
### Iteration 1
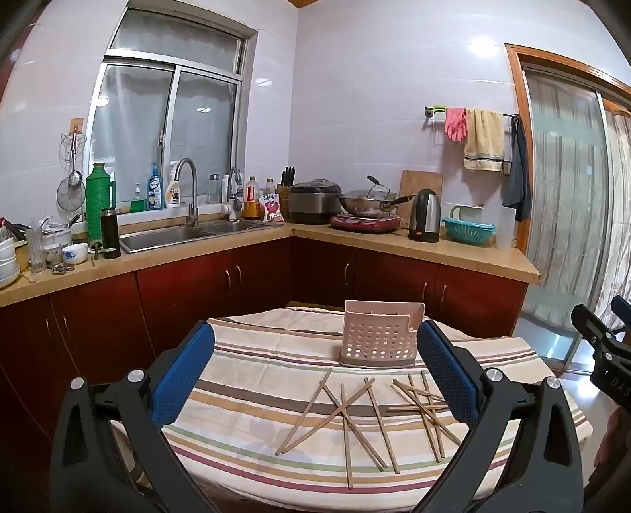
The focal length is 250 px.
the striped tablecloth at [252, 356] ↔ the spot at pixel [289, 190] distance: 100 cm.
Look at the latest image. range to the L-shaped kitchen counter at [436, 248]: 90 cm.
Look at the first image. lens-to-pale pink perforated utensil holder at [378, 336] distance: 49 cm.

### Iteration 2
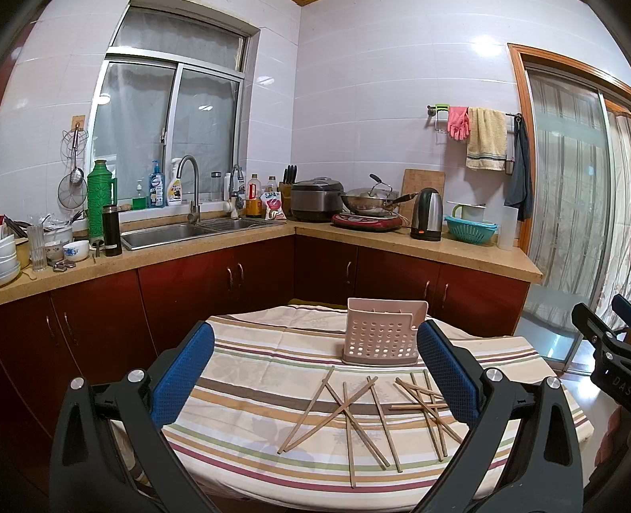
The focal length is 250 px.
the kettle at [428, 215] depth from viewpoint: 97 cm.

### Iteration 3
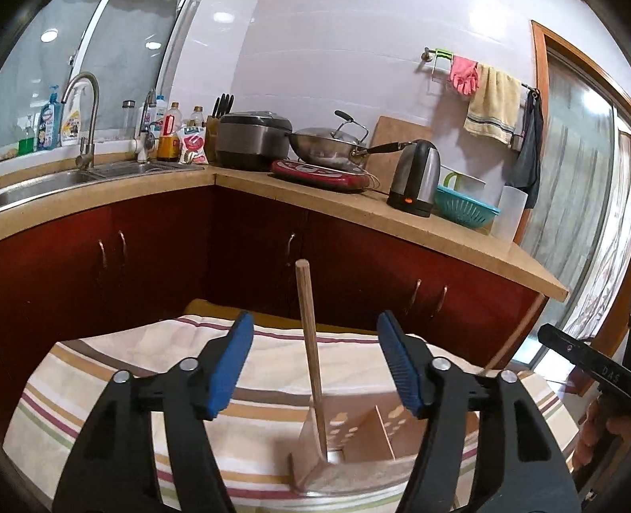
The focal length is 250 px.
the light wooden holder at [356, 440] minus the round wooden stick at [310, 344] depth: 7 cm.
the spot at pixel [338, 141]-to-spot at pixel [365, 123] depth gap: 28 cm.
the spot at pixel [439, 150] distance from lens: 92 cm.
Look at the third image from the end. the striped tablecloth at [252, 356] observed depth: 54 cm.

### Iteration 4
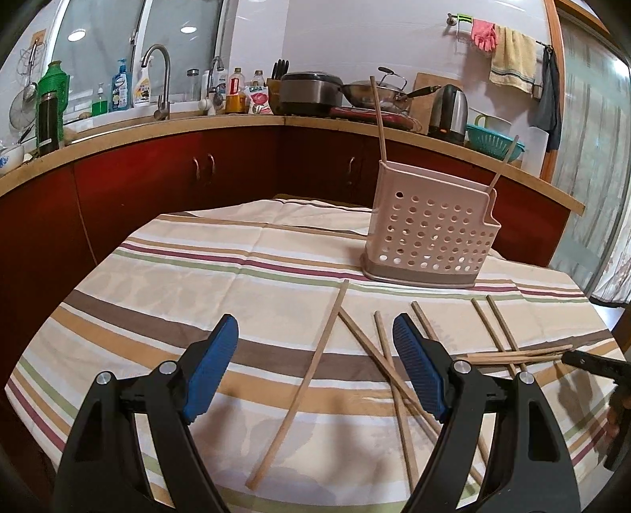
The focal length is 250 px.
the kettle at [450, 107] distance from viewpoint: 64 cm.

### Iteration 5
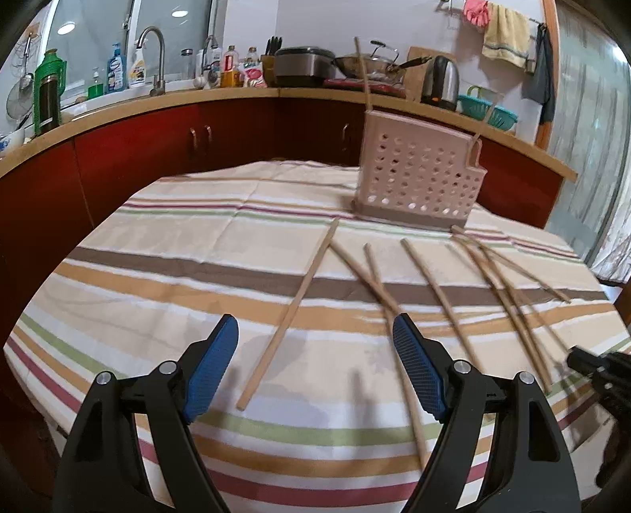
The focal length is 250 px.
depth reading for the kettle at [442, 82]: 62 cm.
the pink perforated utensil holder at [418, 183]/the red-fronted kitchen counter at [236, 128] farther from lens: The red-fronted kitchen counter.

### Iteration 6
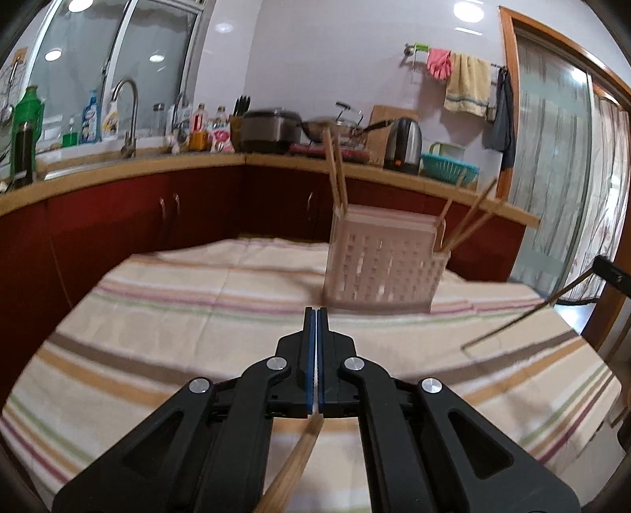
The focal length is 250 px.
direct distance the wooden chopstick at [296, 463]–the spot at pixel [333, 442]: 4 cm.
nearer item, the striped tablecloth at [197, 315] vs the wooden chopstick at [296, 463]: The wooden chopstick.
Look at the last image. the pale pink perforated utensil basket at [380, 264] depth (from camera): 32 cm.
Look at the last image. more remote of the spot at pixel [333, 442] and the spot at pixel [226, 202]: The spot at pixel [226, 202].
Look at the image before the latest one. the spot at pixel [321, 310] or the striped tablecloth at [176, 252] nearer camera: The spot at pixel [321, 310].
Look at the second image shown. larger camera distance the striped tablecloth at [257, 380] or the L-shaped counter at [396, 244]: The L-shaped counter.
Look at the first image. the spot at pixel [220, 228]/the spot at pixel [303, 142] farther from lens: The spot at pixel [303, 142].
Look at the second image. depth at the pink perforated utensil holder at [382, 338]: 49 cm.
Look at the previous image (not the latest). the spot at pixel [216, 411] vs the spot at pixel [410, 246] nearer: The spot at pixel [216, 411].
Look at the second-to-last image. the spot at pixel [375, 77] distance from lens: 79 cm.
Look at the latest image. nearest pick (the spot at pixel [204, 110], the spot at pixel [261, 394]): The spot at pixel [261, 394].
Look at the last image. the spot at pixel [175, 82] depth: 106 cm.
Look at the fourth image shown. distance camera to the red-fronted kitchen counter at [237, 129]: 71 cm.
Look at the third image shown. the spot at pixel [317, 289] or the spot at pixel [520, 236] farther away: The spot at pixel [520, 236].
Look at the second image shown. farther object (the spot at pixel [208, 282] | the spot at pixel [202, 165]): The spot at pixel [202, 165].
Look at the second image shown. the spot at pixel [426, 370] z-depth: 48 cm.
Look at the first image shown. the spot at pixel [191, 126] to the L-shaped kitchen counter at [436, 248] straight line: 163 cm.
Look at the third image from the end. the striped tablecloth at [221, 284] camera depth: 28 cm.
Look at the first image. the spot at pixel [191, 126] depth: 134 cm.
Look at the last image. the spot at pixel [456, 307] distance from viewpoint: 39 cm.
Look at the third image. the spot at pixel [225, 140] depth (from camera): 80 cm.
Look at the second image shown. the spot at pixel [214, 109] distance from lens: 143 cm.
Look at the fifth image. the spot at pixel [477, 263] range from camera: 27 cm.
